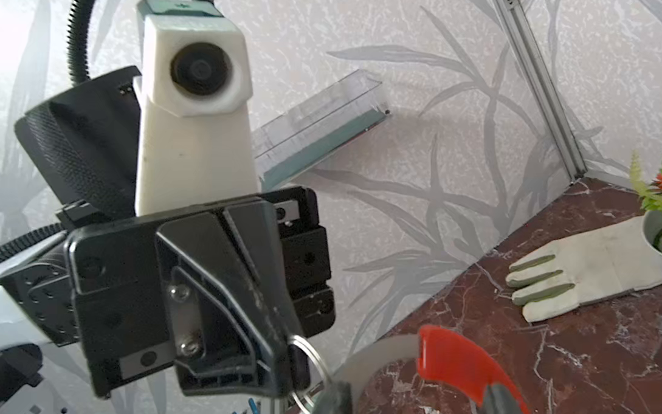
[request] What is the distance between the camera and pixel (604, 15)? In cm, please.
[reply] roughly 52.8 centimeters
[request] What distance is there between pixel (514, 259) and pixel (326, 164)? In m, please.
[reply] roughly 0.374 meters
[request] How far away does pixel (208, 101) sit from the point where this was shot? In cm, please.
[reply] roughly 17.1 centimeters
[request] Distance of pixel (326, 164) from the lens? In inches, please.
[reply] roughly 29.9 inches
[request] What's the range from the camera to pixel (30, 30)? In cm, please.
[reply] roughly 66.1 centimeters
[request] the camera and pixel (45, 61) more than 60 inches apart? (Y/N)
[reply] N
